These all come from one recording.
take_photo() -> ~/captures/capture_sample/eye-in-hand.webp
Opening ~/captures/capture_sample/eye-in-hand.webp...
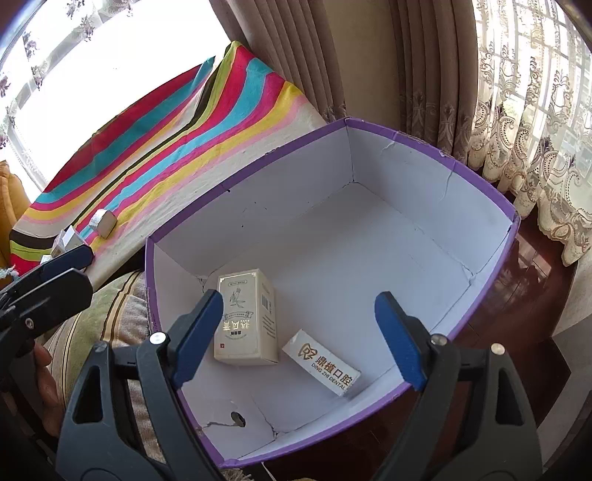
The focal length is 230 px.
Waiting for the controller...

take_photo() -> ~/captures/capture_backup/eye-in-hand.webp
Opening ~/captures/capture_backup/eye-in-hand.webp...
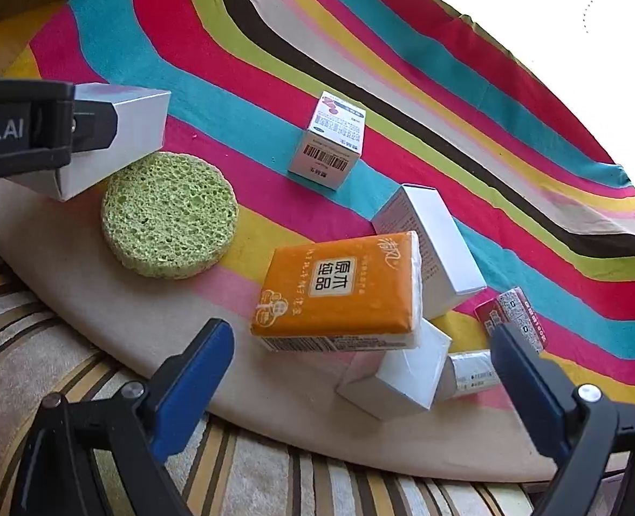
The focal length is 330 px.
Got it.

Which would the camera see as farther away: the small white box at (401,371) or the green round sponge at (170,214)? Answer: The farther one is the green round sponge.
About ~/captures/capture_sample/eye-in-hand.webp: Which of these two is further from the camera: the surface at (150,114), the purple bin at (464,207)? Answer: It would be the surface at (150,114).
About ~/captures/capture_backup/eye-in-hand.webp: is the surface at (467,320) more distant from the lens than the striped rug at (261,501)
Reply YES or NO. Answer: YES
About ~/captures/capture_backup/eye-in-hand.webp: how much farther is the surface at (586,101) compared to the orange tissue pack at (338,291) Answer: Just about 29.8 centimeters.
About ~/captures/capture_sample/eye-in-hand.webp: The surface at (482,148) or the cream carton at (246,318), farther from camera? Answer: The more distant is the surface at (482,148).
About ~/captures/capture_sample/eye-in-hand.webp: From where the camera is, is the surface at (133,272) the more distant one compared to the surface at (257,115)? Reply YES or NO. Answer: NO
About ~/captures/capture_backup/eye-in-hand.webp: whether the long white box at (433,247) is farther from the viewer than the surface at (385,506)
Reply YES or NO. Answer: YES
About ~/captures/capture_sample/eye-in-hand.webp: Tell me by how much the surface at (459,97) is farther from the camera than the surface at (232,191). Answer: By about 28.0 centimeters.
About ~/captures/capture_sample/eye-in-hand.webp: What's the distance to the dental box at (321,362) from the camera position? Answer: Estimated at 18.9 centimeters.
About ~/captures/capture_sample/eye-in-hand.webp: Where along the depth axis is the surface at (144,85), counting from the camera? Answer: The camera is 49.8 centimeters from the surface at (144,85).
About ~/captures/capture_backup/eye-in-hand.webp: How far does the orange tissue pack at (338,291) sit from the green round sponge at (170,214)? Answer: approx 9.3 centimeters
